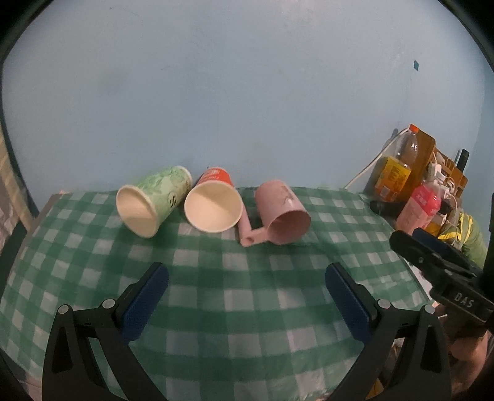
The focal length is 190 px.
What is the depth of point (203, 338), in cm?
17.0
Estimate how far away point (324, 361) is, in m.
0.157
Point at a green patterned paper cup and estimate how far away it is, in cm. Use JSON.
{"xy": [169, 190], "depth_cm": 27.2}
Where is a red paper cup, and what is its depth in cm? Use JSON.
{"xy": [213, 206], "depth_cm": 33.1}
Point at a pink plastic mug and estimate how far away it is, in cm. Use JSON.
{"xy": [280, 202], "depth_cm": 28.2}
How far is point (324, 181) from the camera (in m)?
0.465
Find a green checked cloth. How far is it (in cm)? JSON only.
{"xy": [244, 323], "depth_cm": 19.4}
